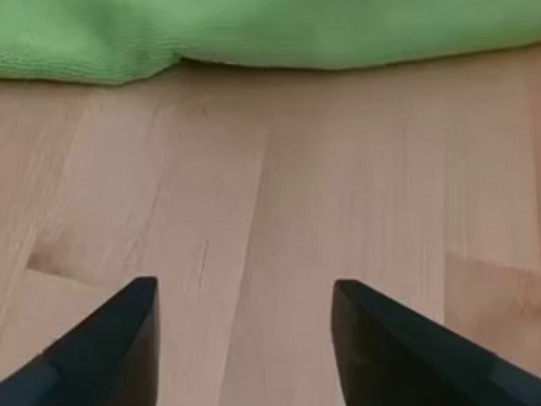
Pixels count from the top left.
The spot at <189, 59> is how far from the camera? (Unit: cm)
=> 31.4 cm.
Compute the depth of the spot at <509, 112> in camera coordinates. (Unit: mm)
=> 343 mm.
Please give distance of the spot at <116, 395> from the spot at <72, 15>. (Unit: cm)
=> 28.1 cm.
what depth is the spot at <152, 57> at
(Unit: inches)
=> 12.0 in.
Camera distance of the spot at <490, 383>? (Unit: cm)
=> 7.0 cm.
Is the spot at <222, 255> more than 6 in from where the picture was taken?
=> Yes.
